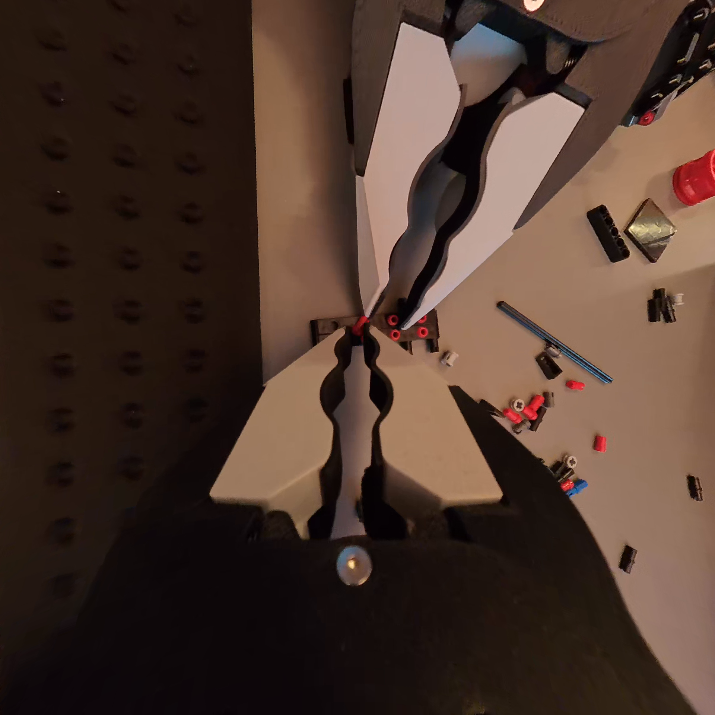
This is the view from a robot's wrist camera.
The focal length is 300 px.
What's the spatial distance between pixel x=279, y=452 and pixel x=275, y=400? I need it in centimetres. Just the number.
2.0

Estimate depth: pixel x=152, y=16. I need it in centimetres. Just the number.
12.9

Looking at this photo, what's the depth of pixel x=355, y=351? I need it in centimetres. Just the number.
16.5

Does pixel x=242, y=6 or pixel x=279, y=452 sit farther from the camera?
pixel x=242, y=6

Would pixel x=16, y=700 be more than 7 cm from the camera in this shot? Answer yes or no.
yes

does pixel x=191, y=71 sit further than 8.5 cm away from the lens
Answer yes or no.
yes

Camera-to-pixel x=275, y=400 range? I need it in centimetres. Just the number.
8.9

